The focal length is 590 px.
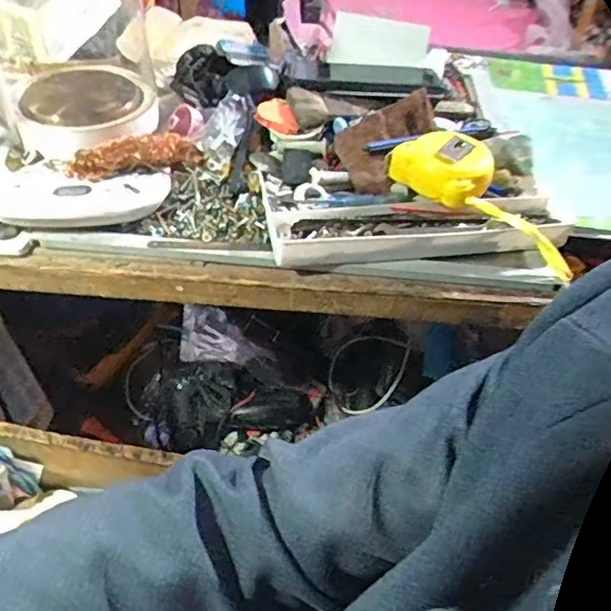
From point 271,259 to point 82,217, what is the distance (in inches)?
6.51

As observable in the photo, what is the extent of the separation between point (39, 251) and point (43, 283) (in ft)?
0.097

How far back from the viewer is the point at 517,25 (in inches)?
99.20

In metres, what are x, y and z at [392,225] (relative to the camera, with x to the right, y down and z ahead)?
(0.075, -0.069, 0.512)

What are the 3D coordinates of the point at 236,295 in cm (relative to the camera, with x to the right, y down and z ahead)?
(-6.0, -0.9, 52.0)

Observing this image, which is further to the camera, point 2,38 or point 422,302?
point 2,38

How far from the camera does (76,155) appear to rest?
0.530 m

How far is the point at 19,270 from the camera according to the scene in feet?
1.692

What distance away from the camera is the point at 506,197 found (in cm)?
55.5

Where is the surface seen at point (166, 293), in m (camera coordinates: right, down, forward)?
(-0.122, -0.011, 0.523)

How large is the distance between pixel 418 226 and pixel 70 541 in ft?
1.185

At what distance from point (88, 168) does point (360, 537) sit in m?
0.412

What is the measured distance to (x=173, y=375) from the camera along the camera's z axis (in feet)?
2.747

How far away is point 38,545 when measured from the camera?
28.5cm

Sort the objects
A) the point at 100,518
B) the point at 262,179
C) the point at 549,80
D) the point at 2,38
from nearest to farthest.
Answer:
the point at 100,518
the point at 262,179
the point at 2,38
the point at 549,80

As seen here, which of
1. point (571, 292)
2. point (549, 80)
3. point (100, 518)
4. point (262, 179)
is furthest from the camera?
point (549, 80)

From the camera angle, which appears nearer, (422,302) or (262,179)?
(422,302)

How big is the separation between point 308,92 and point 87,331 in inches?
18.17

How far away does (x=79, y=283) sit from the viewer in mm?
520

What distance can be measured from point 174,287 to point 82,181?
0.425ft

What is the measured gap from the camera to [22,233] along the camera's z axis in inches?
20.45

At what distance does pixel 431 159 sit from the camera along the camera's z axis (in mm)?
532

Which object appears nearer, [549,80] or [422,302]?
[422,302]
